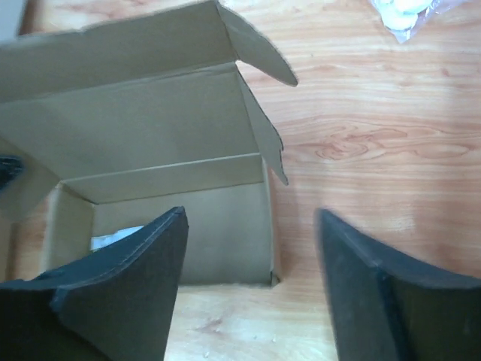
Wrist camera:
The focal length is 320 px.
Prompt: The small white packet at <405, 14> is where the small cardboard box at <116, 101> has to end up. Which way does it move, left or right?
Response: right

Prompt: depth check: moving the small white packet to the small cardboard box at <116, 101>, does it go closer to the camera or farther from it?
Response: closer

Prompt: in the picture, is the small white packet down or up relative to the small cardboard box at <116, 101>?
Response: up

